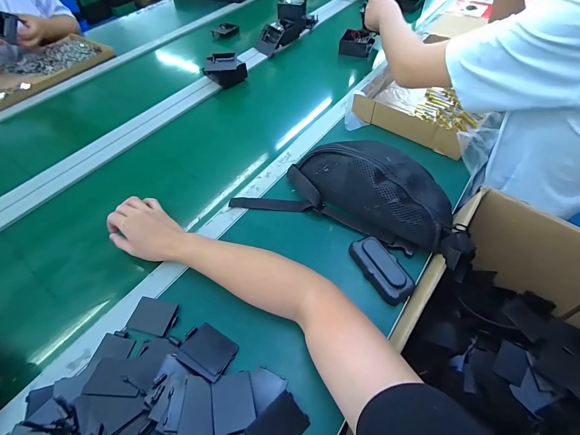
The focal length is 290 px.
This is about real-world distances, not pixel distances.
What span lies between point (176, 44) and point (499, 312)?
1.254 metres

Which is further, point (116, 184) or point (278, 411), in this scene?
point (116, 184)

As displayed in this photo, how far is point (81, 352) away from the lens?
386 mm

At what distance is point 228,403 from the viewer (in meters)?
0.333

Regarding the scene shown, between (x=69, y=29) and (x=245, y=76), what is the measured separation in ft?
2.734

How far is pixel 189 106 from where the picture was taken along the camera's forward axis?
75.0 cm

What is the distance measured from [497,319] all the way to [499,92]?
1.325 feet

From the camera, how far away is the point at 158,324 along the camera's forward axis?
0.399m

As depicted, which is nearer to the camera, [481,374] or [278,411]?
[278,411]

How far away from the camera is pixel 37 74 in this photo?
886 millimetres

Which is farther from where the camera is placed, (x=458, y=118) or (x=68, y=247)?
(x=458, y=118)

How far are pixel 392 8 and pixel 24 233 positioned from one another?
928mm

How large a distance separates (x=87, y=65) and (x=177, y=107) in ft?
1.412

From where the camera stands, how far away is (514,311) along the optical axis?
0.543m

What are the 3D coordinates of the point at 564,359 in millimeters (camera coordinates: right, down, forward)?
(459, 238, 484)

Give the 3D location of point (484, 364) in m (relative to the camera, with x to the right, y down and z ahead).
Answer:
(0.356, 0.268, 0.528)

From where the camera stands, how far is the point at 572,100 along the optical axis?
17.38 inches

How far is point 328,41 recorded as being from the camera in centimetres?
121.4

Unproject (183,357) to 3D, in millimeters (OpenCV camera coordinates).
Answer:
(-133, 176, 361)

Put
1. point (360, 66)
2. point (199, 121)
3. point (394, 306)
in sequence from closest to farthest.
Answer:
point (394, 306), point (199, 121), point (360, 66)

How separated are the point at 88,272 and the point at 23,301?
0.096 m

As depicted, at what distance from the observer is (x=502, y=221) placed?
48.8cm

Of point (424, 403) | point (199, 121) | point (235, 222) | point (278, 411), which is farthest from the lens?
point (199, 121)
